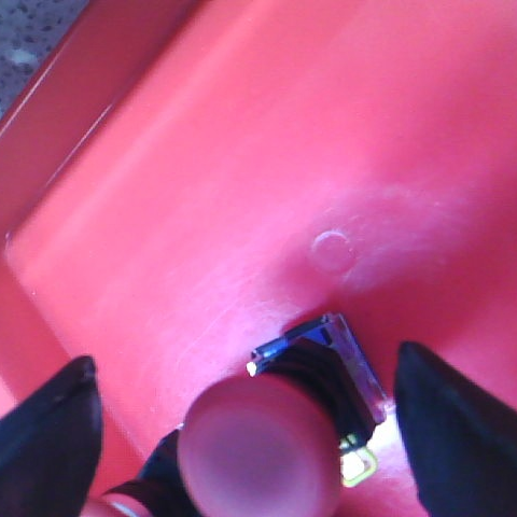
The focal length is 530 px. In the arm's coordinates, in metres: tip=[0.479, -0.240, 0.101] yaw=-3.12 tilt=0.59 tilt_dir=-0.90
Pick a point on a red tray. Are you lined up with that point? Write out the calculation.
Red tray: at (214, 175)
Going straight down, the gripper lands at: (255, 391)
Error right in the picture ≈ -0.041 m
Error up in the picture ≈ 0.067 m
Picture right, in the arm's axes = (cos(yaw), sin(yaw)) = (cos(-3.12), sin(-3.12)) = (-1.000, -0.022)
Picture up, in the arm's axes = (-sin(yaw), cos(yaw)) = (0.022, -1.000)
Move = error right · picture right + error up · picture up = -0.041 · (-1.000, -0.022) + 0.067 · (0.022, -1.000) = (0.042, -0.066) m
Goal = tip + move = (0.479, -0.240) + (0.042, -0.066) = (0.521, -0.306) m
Length of the move = √(0.042² + (-0.066)²) = 0.078 m
Lined up (within 0.02 m)? 0.078 ≥ 0.02, so no
